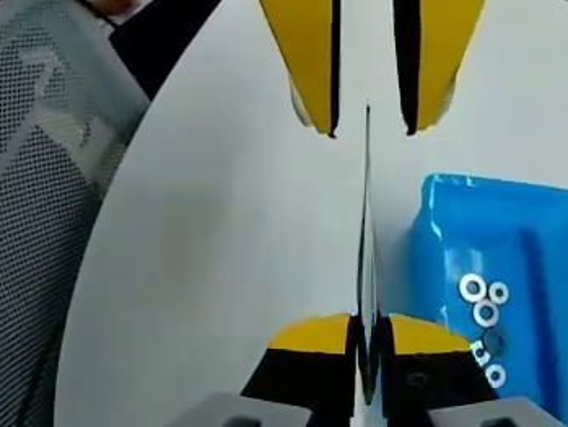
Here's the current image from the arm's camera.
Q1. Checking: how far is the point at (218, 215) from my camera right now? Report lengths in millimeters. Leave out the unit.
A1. 237

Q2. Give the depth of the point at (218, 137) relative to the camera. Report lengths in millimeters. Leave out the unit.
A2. 270

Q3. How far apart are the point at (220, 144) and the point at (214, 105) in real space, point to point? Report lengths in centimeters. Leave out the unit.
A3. 4.6

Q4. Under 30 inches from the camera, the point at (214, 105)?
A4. Yes.

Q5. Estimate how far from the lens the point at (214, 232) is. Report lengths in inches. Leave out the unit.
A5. 9.1

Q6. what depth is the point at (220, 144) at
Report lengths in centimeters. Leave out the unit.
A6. 26.7

